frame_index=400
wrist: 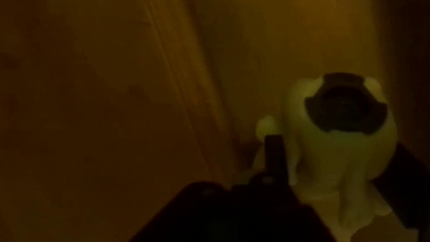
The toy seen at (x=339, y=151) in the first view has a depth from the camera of 14.1 centimetres.
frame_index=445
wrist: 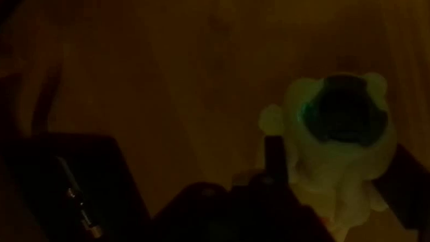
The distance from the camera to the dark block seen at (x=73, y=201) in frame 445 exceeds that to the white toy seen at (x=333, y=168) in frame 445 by 35.3 centimetres.
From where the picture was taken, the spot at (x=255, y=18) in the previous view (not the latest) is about 34.0 centimetres away.
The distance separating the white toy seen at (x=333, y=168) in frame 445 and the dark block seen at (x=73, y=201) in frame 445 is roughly 41.9 centimetres.
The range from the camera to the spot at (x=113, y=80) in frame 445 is 35.2 centimetres.
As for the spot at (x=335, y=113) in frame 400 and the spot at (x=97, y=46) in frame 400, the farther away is the spot at (x=97, y=46) in frame 400.
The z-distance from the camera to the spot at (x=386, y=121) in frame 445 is 14.3 centimetres.
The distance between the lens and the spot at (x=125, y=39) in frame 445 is 31.0 centimetres.
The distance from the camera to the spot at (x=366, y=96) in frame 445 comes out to 14.8 centimetres.
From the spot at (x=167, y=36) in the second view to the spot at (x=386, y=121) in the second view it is 17.2 centimetres.
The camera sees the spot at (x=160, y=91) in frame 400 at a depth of 21.2 centimetres.
